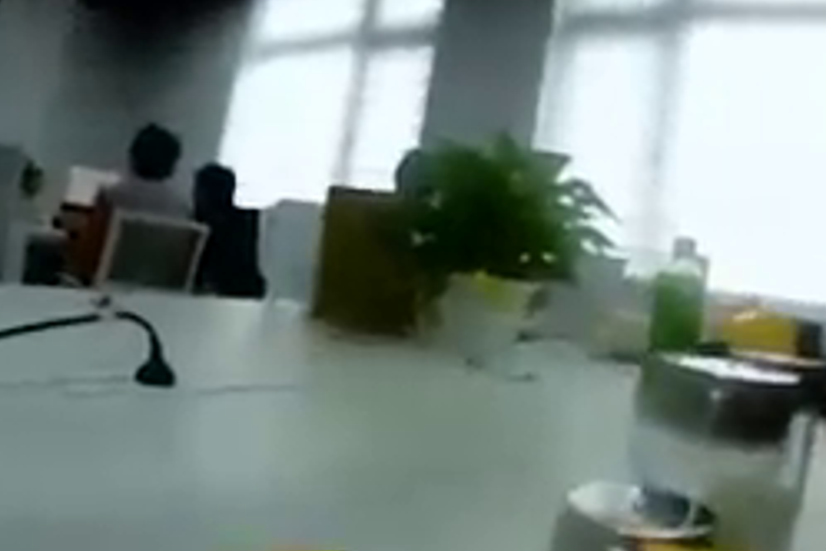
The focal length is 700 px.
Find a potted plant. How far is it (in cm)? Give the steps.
Pixel: (495, 210)
Edges: (422, 286), (555, 157)
Span in pixels = √((555 − 422)² + (286 − 157)²) = 185 px
Actual span ≈ 31.3 cm
Depth = focal length × actual span / span in pixels = 700 × 31.3 / 185 = 118.4 cm
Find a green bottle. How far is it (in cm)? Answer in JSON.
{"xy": [681, 290], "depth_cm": 80.1}
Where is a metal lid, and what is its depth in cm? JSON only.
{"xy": [731, 399], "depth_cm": 23.5}
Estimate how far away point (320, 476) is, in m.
0.413
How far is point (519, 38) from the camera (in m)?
3.113
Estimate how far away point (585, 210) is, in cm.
116.9
